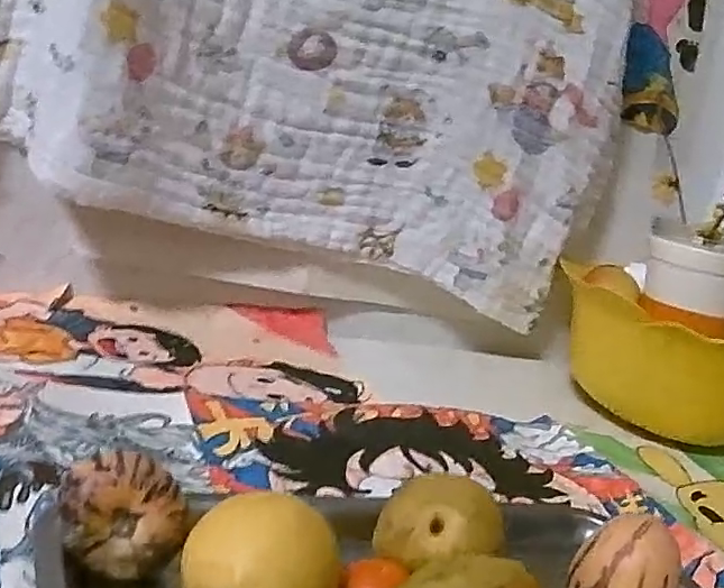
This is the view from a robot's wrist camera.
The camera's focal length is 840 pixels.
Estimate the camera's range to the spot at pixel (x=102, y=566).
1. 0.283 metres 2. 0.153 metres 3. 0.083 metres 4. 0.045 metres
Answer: 1.
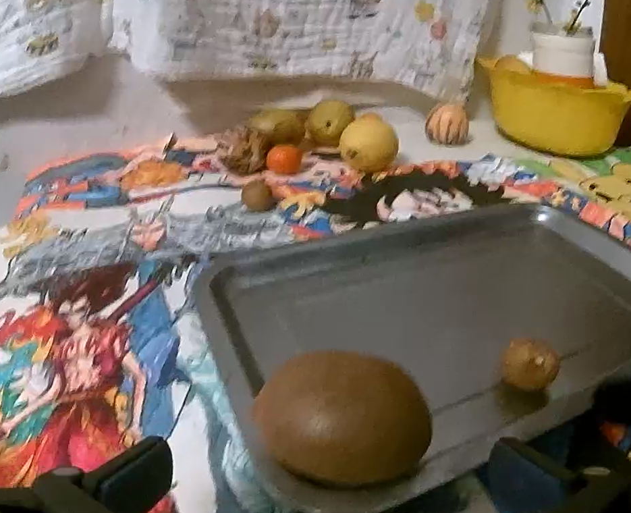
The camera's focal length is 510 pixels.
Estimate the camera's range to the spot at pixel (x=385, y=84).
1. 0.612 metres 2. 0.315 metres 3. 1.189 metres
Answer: 1.
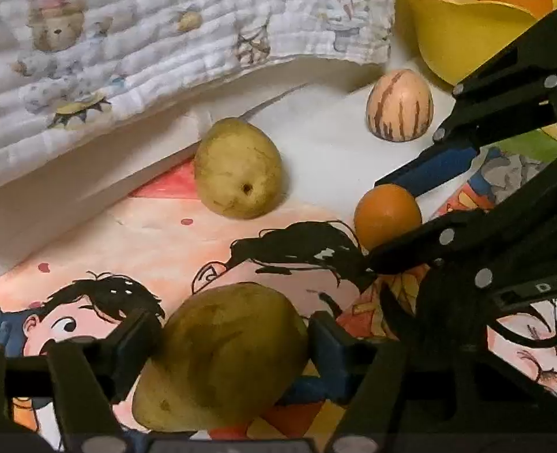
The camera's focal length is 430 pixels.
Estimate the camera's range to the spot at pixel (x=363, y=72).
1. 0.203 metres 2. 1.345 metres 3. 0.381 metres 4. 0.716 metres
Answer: 3.
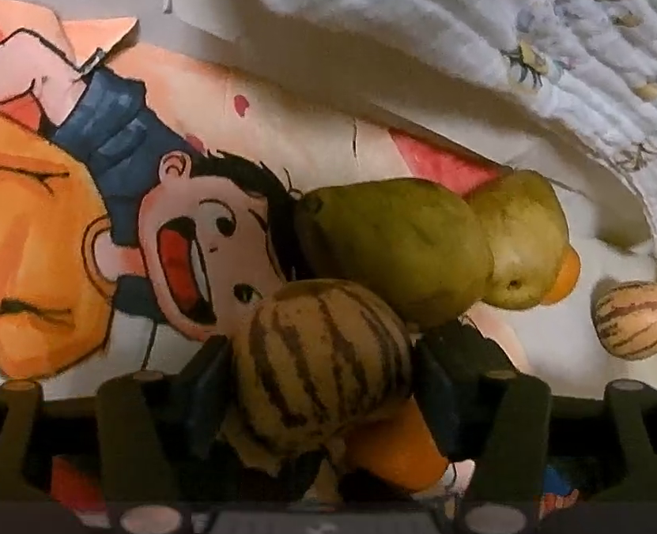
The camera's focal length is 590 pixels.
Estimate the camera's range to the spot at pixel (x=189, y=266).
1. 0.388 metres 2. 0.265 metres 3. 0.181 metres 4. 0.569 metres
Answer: 3.
